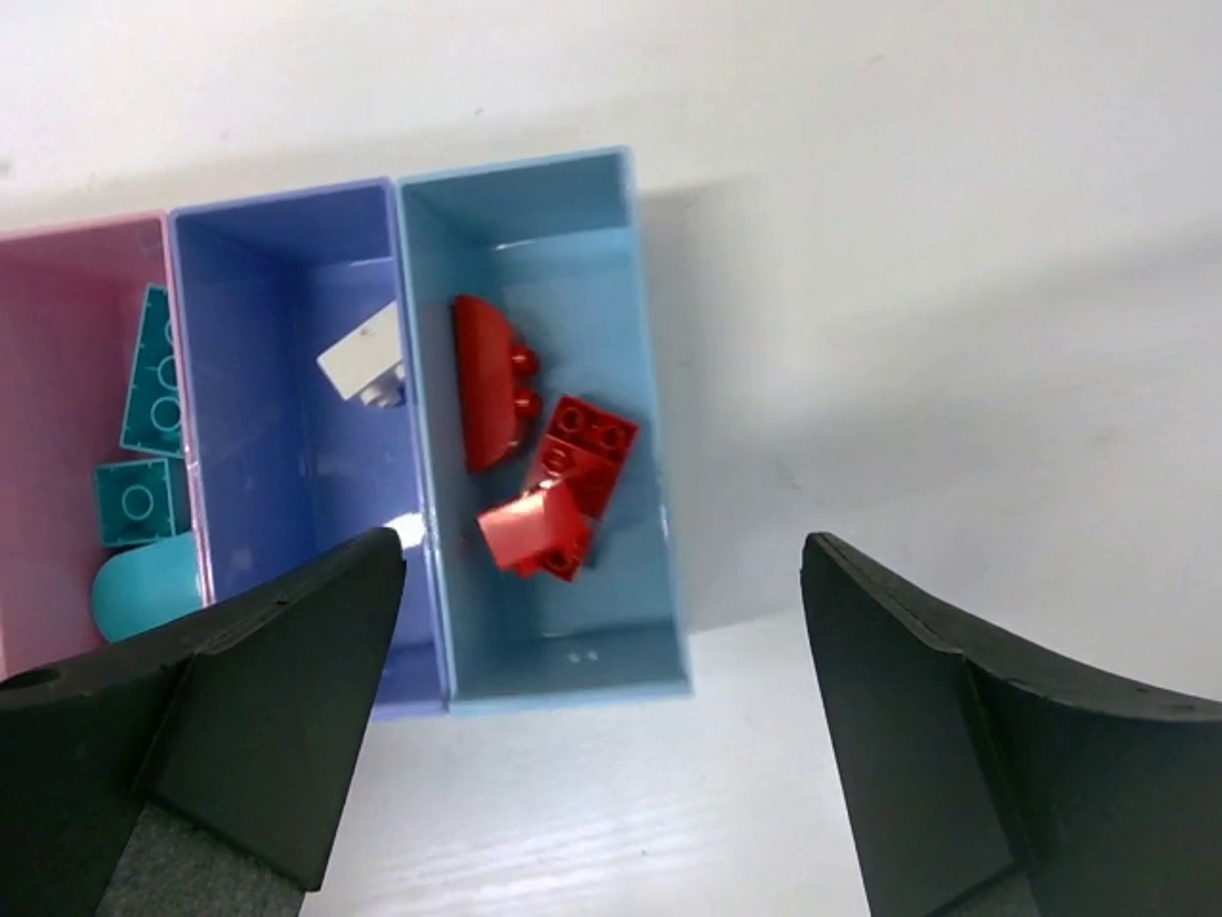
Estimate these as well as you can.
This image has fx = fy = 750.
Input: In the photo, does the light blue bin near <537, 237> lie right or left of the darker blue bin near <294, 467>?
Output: right
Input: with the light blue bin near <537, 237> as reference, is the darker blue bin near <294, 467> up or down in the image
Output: down
